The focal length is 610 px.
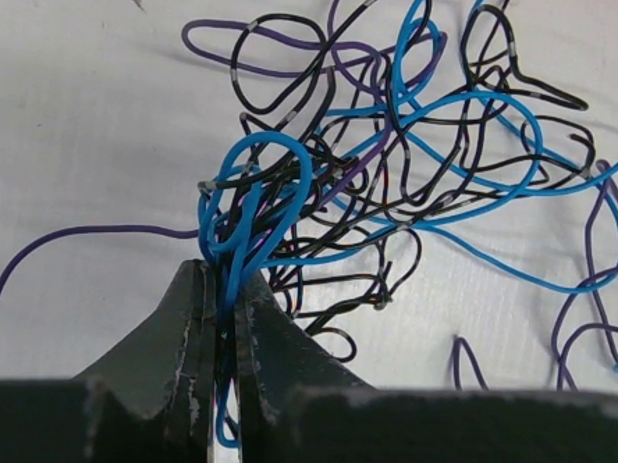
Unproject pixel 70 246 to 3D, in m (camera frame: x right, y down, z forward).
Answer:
(-0.081, 0.005, 0.195)

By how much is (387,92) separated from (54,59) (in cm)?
11.4

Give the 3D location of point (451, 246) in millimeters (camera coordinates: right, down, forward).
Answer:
(51, 5, 228)

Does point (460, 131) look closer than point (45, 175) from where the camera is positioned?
No

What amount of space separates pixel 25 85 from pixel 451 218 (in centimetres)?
15.7

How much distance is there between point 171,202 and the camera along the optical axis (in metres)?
0.202

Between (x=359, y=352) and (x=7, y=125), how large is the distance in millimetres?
145

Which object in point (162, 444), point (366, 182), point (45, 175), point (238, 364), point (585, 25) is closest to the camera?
point (162, 444)

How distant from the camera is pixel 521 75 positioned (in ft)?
0.757

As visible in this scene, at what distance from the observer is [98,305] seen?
0.650 feet

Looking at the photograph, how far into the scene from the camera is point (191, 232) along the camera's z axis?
0.666 ft

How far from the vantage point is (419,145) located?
0.222 m

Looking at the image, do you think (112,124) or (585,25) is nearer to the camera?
(112,124)

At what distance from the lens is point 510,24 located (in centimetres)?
22.9

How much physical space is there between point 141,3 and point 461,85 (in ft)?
0.388

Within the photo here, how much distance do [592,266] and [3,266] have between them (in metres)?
0.215

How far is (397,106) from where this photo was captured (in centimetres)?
21.8

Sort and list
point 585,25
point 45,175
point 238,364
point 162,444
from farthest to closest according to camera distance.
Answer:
point 585,25
point 45,175
point 238,364
point 162,444

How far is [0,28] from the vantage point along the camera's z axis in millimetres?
185

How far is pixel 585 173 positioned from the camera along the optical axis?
23.9 cm

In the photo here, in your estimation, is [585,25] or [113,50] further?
[585,25]

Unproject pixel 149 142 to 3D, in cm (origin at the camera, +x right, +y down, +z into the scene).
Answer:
(-5.5, -3.0, 19.9)

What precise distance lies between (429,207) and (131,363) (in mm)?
161
